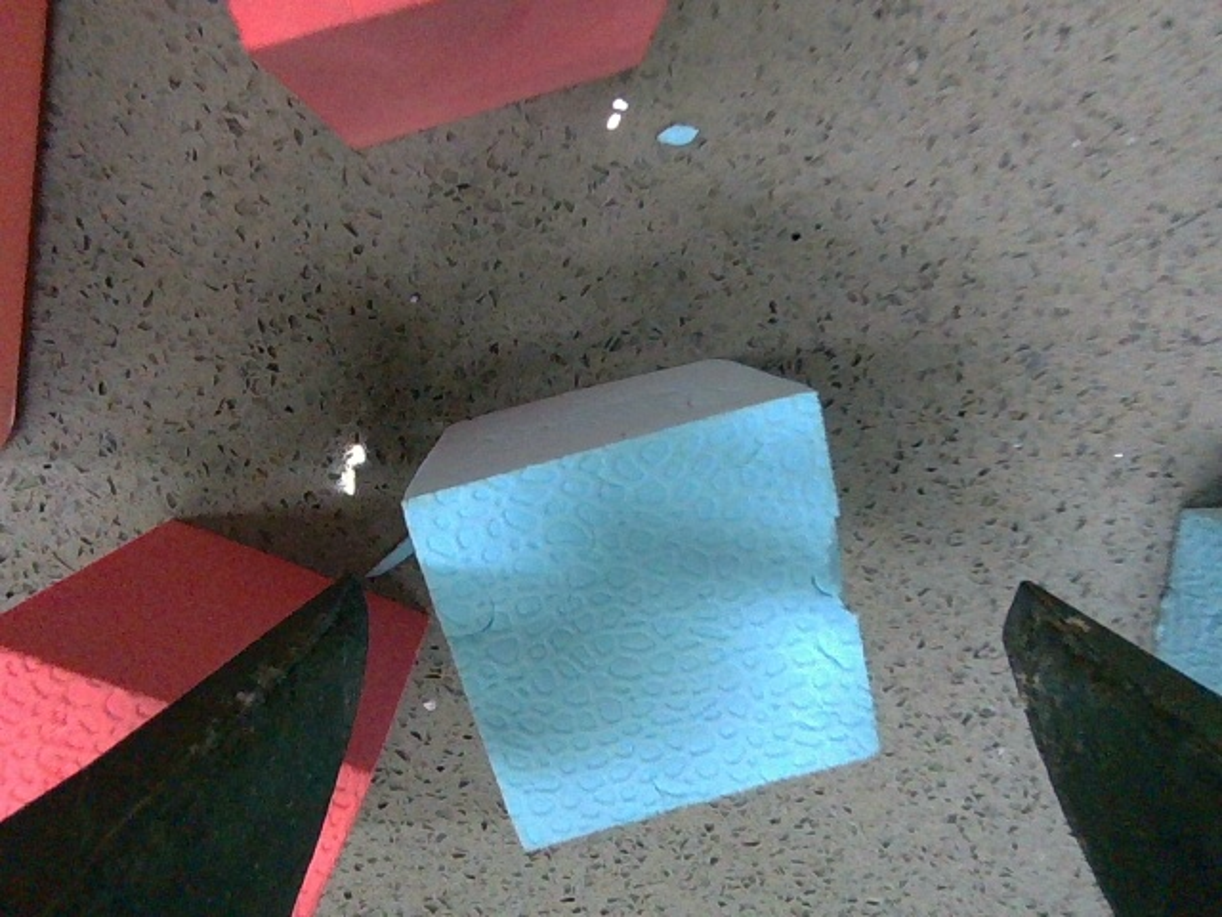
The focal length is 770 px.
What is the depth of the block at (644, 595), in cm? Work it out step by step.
Real size ≈ 5.4 cm
Edges: (454, 648), (836, 542)
Apparent size = √((836 − 454)² + (648 − 542)²) = 396 px
Distance from the camera = focal length × real size / apparent size = 770 × 5.4 / 396 = 10.5 cm
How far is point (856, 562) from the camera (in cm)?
17.2
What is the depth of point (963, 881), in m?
0.192
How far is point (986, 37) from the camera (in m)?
0.153
